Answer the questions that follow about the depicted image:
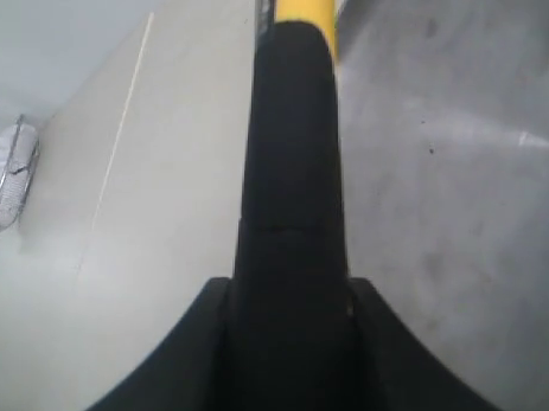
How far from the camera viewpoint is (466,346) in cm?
16.9

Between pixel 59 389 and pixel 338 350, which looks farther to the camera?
pixel 59 389

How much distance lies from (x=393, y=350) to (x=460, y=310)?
0.09 metres

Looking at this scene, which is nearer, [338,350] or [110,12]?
[338,350]

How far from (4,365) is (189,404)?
3.160 ft

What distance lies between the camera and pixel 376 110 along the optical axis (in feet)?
0.76

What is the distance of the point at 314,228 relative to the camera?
0.09 m

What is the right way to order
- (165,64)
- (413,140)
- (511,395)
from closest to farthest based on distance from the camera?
1. (511,395)
2. (413,140)
3. (165,64)

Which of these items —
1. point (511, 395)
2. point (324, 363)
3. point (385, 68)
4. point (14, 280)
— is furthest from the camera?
point (14, 280)

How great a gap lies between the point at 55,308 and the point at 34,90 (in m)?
0.55

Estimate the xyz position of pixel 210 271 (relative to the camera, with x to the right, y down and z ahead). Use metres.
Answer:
(-0.038, 0.039, 0.350)

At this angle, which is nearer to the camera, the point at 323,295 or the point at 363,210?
the point at 323,295

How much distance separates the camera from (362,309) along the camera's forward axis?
102mm

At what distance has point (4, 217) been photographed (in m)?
1.34

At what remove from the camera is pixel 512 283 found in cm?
16.1

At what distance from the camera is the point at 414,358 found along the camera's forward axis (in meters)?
0.09

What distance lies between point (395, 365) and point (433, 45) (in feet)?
0.51

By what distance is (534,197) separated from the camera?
16.1 cm

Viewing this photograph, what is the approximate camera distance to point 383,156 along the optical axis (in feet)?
0.73

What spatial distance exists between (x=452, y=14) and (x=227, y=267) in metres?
0.18

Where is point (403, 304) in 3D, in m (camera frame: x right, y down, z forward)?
(0.042, 0.032, 0.195)

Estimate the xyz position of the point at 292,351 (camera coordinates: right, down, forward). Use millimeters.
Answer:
(3, 21, 86)

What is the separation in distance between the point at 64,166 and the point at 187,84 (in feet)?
1.73
